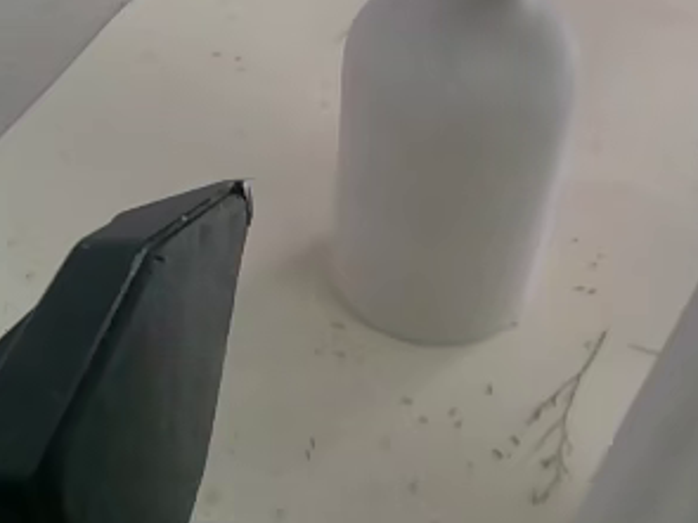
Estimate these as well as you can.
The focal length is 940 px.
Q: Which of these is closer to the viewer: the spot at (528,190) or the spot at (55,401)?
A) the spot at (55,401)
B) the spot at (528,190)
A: A
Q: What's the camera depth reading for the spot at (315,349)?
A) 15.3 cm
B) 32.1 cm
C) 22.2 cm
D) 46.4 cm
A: B
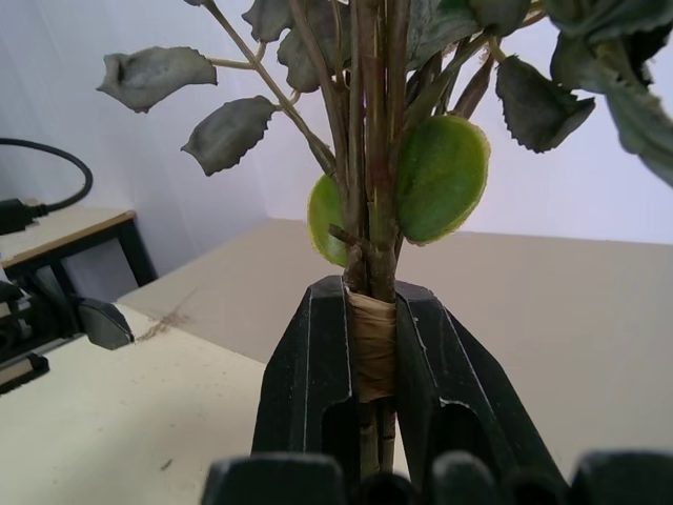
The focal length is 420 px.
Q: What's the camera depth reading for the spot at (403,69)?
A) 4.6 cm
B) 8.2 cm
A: B
